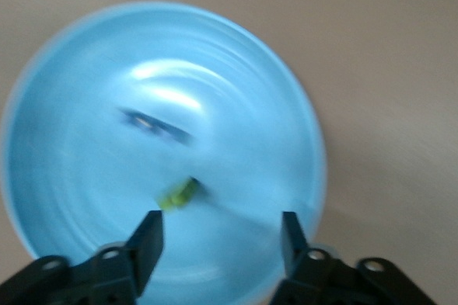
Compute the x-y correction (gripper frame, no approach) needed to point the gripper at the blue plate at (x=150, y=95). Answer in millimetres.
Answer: Aligning the claw with the blue plate at (x=150, y=95) in the gripper's frame takes 49 millimetres left and 76 millimetres up.
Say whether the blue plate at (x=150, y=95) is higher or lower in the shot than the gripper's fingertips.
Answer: The blue plate at (x=150, y=95) is higher in the shot.
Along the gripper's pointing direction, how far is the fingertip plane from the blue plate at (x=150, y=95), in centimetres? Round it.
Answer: That'd be 4 centimetres.
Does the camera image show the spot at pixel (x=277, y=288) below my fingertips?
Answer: Yes.
